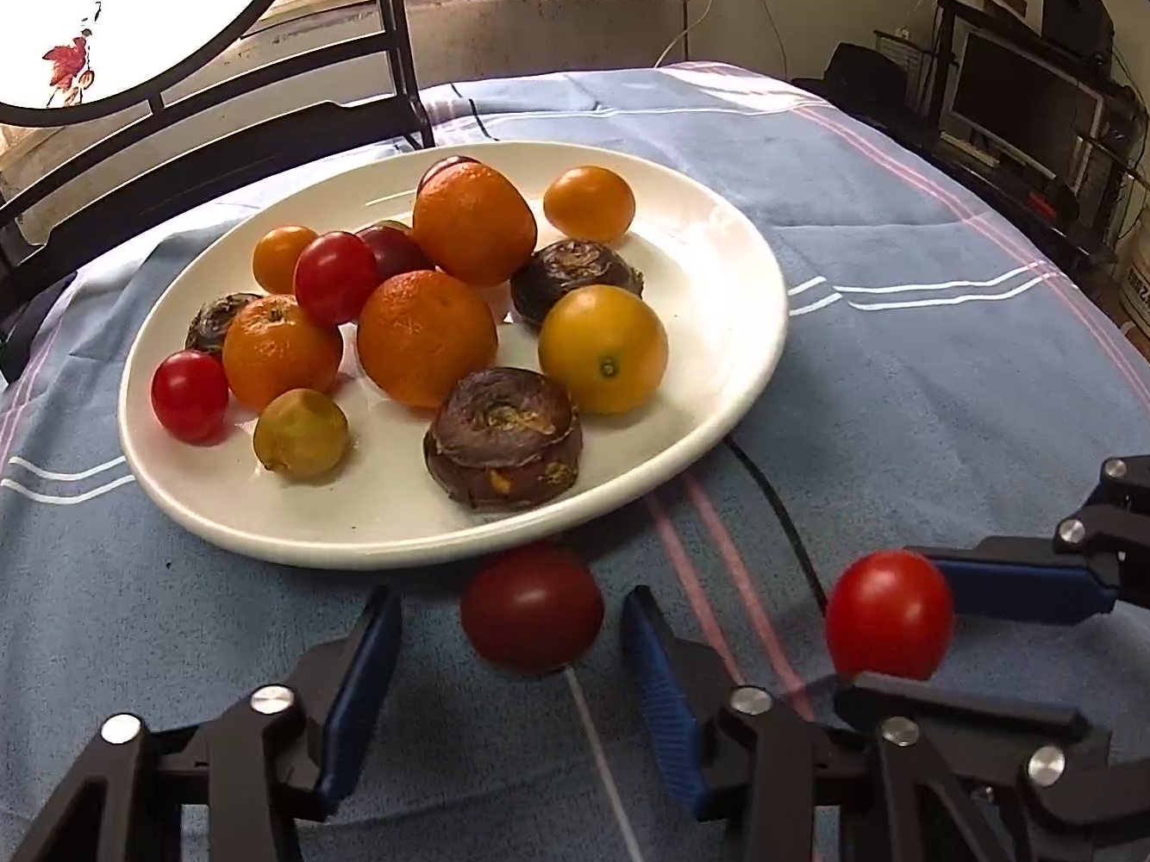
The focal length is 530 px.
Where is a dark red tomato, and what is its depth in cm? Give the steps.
Position in the image: (532, 609)
Edges: (469, 642), (595, 580)
Size in the image = sqrt((595 - 469)**2 + (642 - 580)**2) = 140 px
Real size ~ 3.1 cm
Distance from the camera = focal length * real size / size in the image = 530 * 3.1 / 140 = 11.7 cm
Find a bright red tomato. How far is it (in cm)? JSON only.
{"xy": [890, 614], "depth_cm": 7.8}
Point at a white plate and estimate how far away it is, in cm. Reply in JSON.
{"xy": [742, 348], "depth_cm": 14.5}
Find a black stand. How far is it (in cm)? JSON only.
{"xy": [215, 159], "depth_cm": 28.0}
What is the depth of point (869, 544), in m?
0.127
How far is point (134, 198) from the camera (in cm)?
27.1
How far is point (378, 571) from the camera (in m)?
0.140
